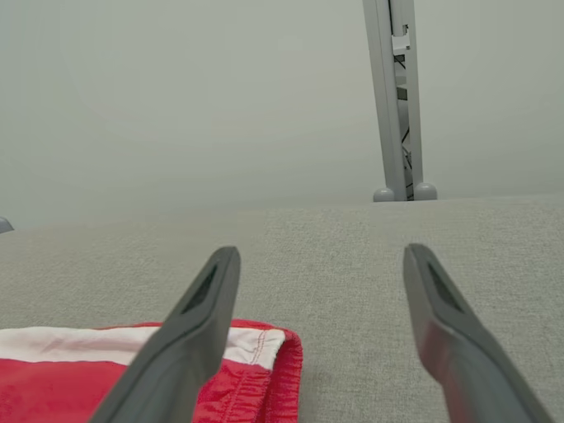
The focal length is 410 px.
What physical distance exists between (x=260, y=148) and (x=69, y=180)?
0.47 m

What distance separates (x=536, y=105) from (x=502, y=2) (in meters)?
0.16

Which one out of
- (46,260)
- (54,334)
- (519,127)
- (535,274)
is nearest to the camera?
(535,274)

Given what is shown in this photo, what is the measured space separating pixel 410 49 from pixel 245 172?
369 millimetres

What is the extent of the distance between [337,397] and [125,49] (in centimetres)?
70.5

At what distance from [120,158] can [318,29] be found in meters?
0.49

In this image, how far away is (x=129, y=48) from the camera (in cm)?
73.1

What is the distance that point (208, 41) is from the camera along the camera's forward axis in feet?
2.25

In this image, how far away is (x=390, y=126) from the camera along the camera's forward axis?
676mm

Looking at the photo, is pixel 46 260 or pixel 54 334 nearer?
pixel 54 334

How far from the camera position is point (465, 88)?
2.002ft

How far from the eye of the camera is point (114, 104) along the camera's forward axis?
80.2 cm

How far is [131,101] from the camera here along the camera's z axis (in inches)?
30.94

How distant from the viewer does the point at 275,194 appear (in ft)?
2.63

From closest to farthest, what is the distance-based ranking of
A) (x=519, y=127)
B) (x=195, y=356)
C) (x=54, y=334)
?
(x=195, y=356)
(x=54, y=334)
(x=519, y=127)

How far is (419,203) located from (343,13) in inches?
13.41

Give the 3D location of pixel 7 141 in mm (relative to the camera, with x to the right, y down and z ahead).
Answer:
(-595, -152, 930)

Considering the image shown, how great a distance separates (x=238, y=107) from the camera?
0.73m

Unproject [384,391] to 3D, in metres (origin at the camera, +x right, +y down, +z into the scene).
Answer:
(0.059, 0.103, 0.226)

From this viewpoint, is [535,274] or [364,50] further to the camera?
[364,50]

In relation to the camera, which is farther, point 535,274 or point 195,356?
point 535,274

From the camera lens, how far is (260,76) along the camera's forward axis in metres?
0.69

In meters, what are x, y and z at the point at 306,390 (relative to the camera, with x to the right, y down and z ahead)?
(0.015, 0.107, 0.240)
